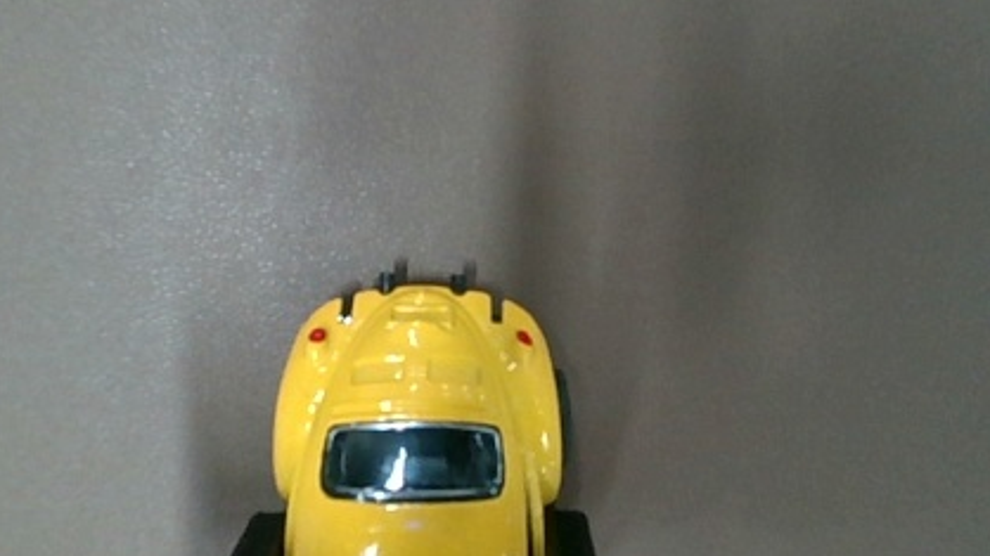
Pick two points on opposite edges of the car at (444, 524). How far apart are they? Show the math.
Real size ≈ 3.9 cm
Opposite edges: (285, 524), (543, 524)
Apparent size = 543 − 285 = 258 px
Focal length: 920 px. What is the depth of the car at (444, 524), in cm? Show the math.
Depth = focal length × real size / apparent size = 920 × 3.9 / 258 = 13.9 cm
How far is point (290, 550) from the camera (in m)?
0.137
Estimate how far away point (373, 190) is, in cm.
14.8
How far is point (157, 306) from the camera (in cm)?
15.1
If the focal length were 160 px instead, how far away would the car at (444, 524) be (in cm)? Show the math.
Depth = focal length × real size / apparent size = 160 × 3.9 / 258 = 2.4 cm
